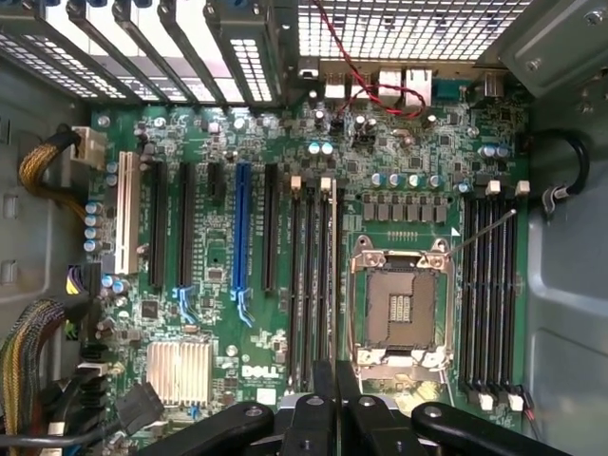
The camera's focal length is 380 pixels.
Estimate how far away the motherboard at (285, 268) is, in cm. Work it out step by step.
Physical size ≈ 30.8 cm
Edge pixels: (103, 276), (525, 258)
Size in the image = √((525 - 103)² + (276 - 258)²) = 422 px
Depth = focal length · physical size / size in the image = 380 · 30.8 / 422 = 27.7 cm
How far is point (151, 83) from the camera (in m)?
0.239
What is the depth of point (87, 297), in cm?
21.9
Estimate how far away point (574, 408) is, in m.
0.221
